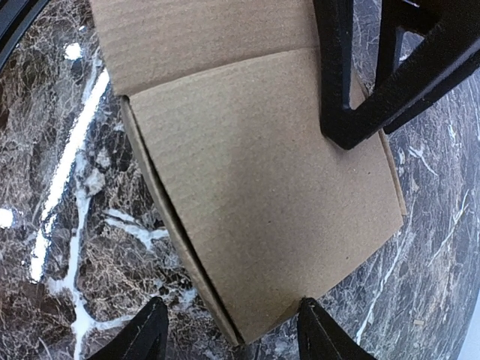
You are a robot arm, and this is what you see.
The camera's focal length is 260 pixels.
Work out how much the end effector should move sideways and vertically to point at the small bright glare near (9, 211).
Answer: left by 129 mm; up by 24 mm
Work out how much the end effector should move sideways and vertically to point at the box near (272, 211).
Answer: right by 13 mm; up by 39 mm
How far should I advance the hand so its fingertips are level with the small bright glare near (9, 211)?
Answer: approximately 27 mm
